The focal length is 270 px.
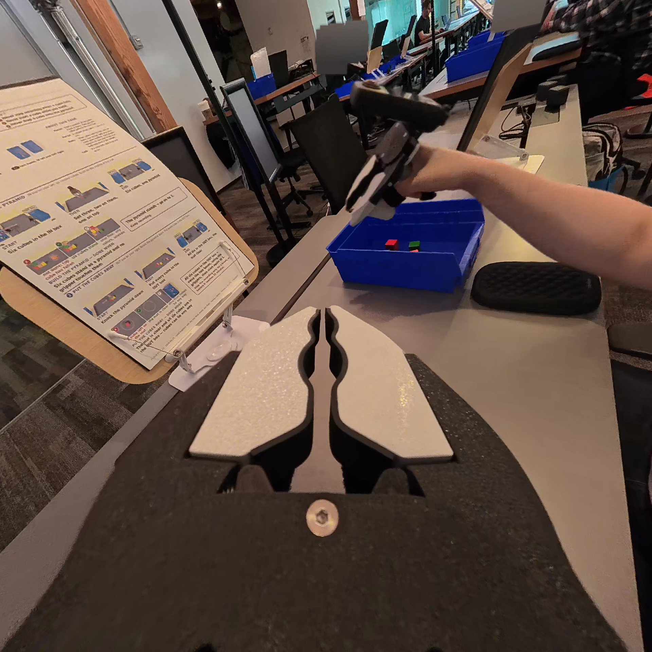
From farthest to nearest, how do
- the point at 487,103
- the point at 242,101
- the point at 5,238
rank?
the point at 242,101
the point at 487,103
the point at 5,238

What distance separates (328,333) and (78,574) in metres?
0.093

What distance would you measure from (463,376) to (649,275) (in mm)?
254

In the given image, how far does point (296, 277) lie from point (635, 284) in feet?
2.139

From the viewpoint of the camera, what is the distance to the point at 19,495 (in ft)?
4.848

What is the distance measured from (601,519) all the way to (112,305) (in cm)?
65.3

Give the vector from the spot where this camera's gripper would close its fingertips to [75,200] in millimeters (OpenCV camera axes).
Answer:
(-368, -177, 259)

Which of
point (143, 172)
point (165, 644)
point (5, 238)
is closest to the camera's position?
point (165, 644)

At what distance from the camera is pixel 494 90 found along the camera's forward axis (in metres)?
0.715

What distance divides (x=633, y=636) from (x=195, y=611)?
15.37 inches

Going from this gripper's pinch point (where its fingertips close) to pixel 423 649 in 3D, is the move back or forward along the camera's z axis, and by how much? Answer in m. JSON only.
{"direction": "back", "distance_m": 0.108}

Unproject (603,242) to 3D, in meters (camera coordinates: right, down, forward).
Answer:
(0.351, -0.106, 0.347)

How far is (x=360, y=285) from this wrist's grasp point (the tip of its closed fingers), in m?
0.542

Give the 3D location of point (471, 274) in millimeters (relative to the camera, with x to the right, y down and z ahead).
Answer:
(310, -110, 584)

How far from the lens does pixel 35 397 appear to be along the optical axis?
213.4 cm

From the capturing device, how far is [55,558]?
1.350 feet

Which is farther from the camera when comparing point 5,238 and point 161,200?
point 161,200

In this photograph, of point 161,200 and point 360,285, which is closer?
point 161,200

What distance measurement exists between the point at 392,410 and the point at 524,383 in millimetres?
416

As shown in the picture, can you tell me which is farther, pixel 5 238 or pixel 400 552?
pixel 5 238

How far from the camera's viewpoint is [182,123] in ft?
14.063

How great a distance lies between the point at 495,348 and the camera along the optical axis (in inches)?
17.43

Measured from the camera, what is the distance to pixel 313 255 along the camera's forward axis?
33.20 inches

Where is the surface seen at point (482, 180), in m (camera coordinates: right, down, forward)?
(0.215, -0.199, 0.375)

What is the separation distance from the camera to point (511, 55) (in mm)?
659

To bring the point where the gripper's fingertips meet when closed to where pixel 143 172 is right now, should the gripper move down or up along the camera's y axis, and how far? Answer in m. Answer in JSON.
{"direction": "up", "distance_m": 0.255}

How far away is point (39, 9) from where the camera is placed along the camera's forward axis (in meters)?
2.907
